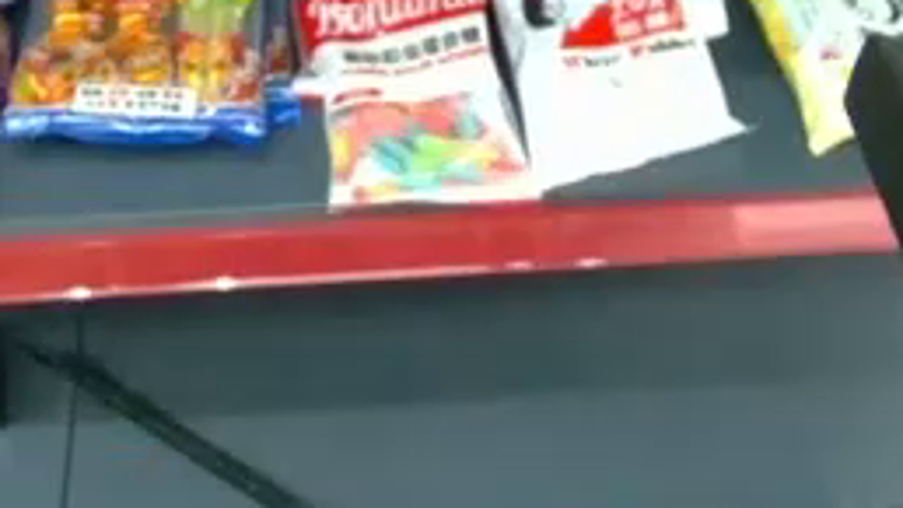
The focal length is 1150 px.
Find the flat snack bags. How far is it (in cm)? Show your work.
Location: (155, 47)
Edges: (26, 12), (285, 12)
Size in pixels = 285 − 26 = 259 px
Physical size ≈ 16.4 cm
Depth = focal length × physical size ÷ size in pixels = 1150 × 16.4 ÷ 259 = 72.8 cm
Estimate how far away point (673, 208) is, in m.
0.671
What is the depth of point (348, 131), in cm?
68.0
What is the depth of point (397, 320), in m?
1.062
